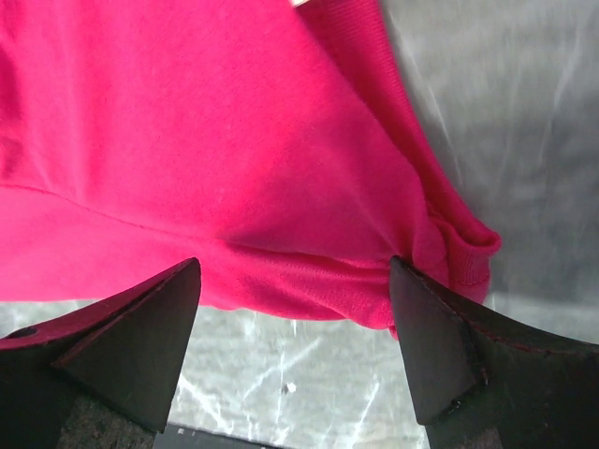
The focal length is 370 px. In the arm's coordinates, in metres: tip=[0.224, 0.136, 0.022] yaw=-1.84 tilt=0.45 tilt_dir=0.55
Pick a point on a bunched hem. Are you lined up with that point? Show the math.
Bunched hem: at (298, 279)
Where the gripper would land: (297, 263)
Error right in the image ≈ 0.001 m
Error up in the image ≈ -0.008 m
Image right, in the arm's axes = (cos(yaw), sin(yaw)) = (cos(-1.84), sin(-1.84)) = (-0.266, -0.964)
Image up, in the arm's axes = (-sin(yaw), cos(yaw)) = (0.964, -0.266)
Move = error right × image right + error up × image up = 0.001 × (-0.266, -0.964) + (-0.008) × (0.964, -0.266) = (-0.008, 0.001) m
Target = tip + move = (0.224, 0.136) + (-0.008, 0.001) = (0.216, 0.137) m
Length of the move = √((-0.008)² + 0.001²) = 0.008 m
Lined up (within 0.02 m)? 0.008 < 0.02, so yes
